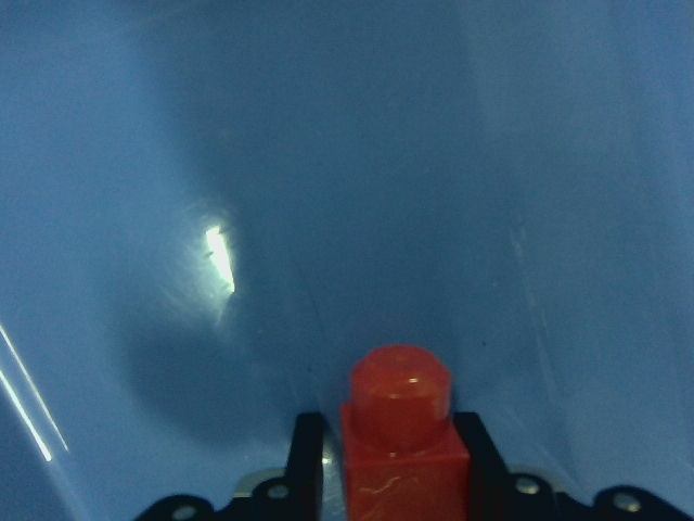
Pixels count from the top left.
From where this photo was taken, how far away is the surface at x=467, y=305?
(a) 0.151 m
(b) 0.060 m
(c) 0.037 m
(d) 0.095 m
(a) 0.151 m
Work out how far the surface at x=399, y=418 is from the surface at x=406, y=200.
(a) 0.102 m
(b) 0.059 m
(b) 0.059 m
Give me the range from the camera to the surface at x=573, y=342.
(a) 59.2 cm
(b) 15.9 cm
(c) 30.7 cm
(b) 15.9 cm
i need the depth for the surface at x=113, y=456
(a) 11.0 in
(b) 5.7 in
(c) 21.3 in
(b) 5.7 in
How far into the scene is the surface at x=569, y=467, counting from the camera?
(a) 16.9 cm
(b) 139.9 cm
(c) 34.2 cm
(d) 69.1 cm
(a) 16.9 cm
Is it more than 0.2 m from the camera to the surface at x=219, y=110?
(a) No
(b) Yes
(a) No
